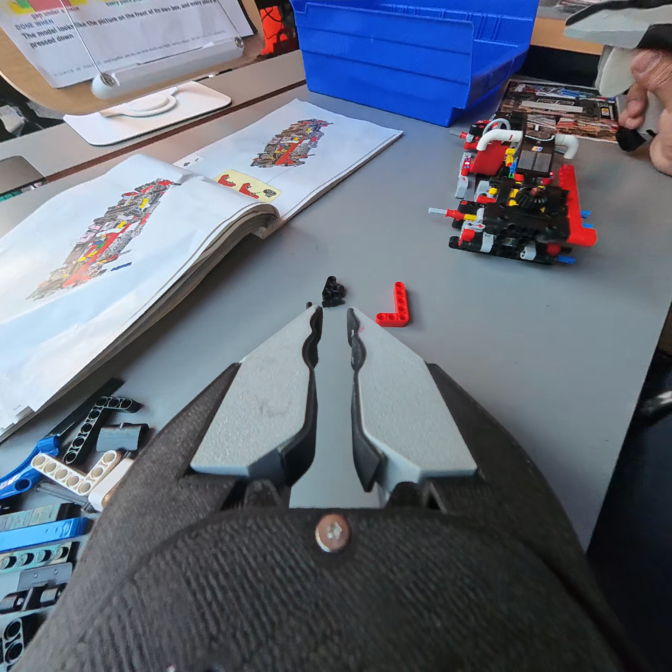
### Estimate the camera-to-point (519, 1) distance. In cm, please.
Around 40.2 cm.

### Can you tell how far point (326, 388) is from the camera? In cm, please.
Around 18.5 cm.

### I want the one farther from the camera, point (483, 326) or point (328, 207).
Point (328, 207).

